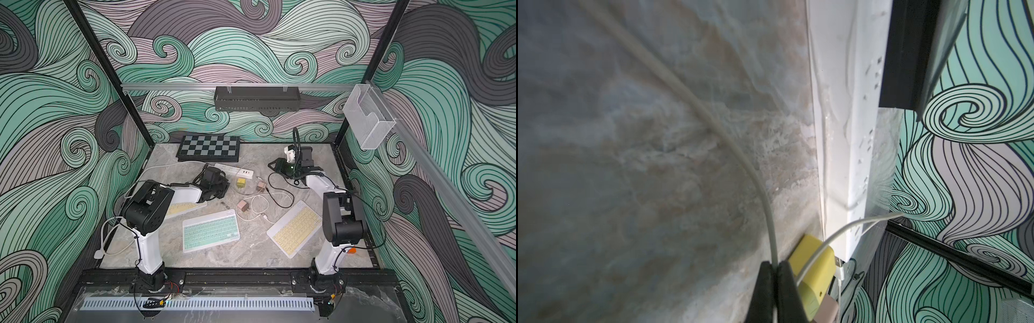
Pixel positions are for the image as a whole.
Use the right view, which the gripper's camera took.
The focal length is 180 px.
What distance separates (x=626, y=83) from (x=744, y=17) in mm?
47

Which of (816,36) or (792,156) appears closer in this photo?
(816,36)

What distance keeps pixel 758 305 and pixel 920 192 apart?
0.589 metres

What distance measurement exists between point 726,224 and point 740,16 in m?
0.082

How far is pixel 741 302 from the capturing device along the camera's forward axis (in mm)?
116

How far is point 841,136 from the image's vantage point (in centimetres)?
11.2

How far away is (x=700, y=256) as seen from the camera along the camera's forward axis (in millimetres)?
83

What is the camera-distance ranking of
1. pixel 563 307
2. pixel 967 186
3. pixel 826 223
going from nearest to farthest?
pixel 563 307
pixel 826 223
pixel 967 186

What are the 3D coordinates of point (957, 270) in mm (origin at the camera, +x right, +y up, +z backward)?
(569, -304, -554)

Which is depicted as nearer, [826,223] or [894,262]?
[826,223]

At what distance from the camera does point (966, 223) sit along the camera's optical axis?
47.2 cm

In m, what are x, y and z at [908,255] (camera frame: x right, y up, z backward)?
(0.465, -0.290, -0.619)

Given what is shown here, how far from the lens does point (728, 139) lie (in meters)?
0.077

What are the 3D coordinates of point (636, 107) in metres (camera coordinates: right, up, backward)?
(-0.039, 0.015, -0.052)

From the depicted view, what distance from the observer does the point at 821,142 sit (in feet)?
0.410

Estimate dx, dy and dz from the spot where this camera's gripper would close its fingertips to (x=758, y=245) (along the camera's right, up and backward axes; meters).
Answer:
(-0.009, 0.003, -0.018)

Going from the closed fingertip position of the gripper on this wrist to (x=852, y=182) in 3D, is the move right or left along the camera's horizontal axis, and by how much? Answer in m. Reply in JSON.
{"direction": "right", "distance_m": 0.057}

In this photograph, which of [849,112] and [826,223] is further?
[826,223]

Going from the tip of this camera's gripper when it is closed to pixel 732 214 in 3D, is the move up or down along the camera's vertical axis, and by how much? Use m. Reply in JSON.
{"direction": "up", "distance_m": 0.027}

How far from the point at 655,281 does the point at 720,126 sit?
2.43 inches

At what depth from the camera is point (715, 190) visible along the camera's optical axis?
0.261ft

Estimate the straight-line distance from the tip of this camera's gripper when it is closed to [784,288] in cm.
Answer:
2.3

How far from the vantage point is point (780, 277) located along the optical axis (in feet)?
0.261

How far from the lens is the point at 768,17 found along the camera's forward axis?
0.076 m

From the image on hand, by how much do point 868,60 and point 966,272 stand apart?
78.3 centimetres

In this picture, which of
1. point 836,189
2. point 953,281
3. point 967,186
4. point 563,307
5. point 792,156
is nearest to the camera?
point 563,307

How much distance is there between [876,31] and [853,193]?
0.309 feet
